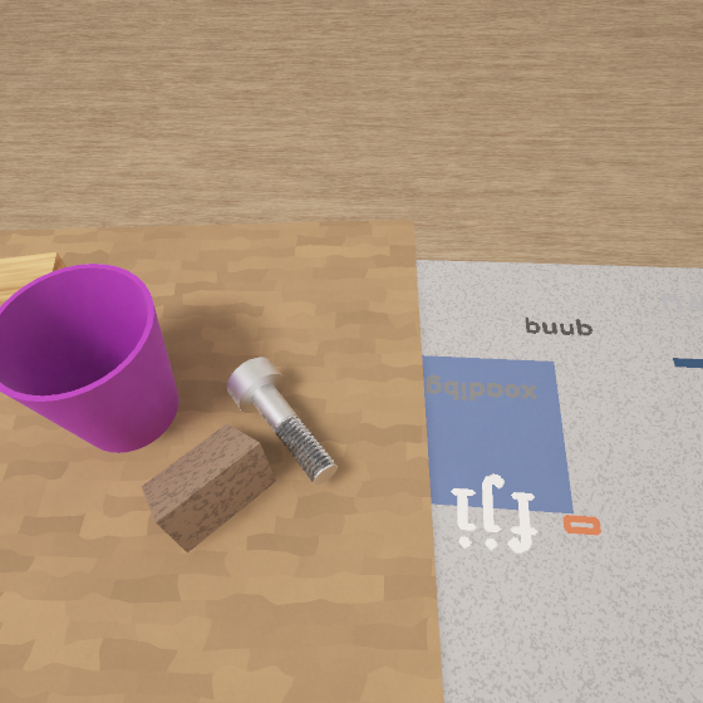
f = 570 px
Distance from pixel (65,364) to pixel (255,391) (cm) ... 11 cm
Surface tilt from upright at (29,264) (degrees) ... 90 deg
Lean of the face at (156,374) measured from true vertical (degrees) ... 9 deg
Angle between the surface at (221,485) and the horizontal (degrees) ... 90 deg
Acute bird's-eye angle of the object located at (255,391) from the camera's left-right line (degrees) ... 53 deg
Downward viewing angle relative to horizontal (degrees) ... 55 deg
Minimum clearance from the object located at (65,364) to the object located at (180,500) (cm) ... 2 cm
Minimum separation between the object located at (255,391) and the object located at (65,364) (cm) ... 3 cm
